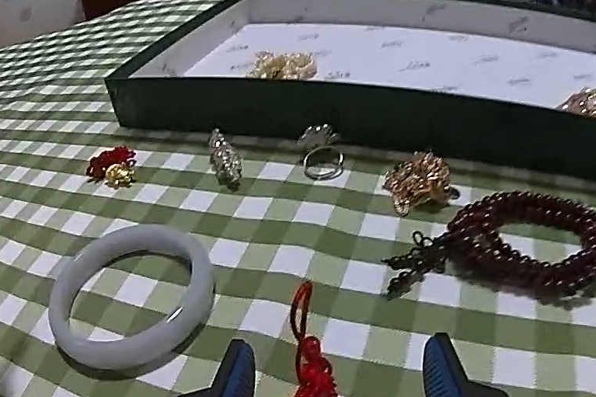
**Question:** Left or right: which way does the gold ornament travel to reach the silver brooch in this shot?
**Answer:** left

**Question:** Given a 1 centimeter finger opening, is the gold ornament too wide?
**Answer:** yes

